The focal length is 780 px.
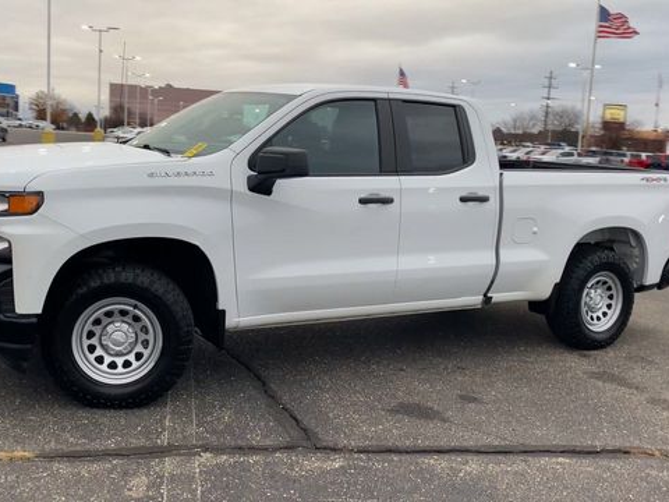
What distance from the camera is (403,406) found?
15.9ft

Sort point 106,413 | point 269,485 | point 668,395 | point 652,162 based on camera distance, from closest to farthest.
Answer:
1. point 269,485
2. point 106,413
3. point 668,395
4. point 652,162

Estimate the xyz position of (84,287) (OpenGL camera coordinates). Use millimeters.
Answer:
(-1392, -205, -4267)

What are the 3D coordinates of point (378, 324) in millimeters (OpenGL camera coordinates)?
(385, -644, -6848)

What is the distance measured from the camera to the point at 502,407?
4942 millimetres

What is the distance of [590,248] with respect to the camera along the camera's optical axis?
6352 millimetres

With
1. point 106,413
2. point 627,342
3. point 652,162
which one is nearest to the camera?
point 106,413

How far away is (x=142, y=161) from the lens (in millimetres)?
4376

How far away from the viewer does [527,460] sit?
4.18 meters

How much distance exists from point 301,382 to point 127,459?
1553 millimetres

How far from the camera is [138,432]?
165 inches

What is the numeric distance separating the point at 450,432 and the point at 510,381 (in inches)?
45.8

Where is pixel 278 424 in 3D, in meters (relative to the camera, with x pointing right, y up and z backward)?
(-0.32, -0.99, -4.42)

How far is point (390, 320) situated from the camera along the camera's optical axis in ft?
23.1

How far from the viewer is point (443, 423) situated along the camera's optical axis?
15.2 feet

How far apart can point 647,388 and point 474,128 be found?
2.20 m

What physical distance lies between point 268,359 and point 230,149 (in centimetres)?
173

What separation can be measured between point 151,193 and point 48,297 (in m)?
0.84

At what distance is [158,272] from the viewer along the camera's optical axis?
452 cm

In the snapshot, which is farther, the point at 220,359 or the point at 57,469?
the point at 220,359

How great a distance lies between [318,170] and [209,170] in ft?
2.54

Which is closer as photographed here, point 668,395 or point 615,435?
point 615,435
